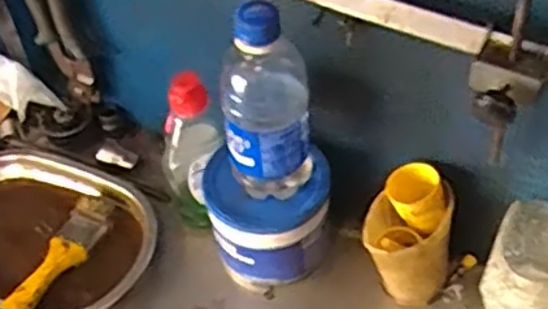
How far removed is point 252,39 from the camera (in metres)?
0.532

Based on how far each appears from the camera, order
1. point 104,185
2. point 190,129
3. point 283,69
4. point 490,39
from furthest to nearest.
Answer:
point 104,185 → point 190,129 → point 283,69 → point 490,39

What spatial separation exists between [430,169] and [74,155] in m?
0.356

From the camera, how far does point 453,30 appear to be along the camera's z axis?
507mm

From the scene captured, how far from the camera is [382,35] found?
54.9cm

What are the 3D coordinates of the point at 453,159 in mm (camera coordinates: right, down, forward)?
(137, 3, 607)

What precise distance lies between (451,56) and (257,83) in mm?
133

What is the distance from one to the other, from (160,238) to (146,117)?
0.467 feet

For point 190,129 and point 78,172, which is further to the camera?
point 78,172

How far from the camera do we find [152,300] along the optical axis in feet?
2.273

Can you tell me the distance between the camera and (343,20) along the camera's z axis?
54.9 centimetres

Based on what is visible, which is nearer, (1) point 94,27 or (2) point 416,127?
(2) point 416,127

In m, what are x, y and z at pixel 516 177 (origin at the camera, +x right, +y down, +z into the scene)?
(0.179, 0.017, 0.590)

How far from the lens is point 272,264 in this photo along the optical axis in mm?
675

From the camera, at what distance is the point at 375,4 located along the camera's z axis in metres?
0.516

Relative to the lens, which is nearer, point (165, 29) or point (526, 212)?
point (526, 212)

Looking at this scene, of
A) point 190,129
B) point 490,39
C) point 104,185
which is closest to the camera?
point 490,39

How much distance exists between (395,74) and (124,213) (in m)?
0.310

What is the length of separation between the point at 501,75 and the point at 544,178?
0.464 ft

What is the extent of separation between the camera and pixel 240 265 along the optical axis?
68.7 cm

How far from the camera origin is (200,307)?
0.677 meters

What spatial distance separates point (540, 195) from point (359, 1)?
20.4 centimetres

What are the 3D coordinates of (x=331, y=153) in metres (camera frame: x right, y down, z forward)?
(0.049, 0.000, 0.683)
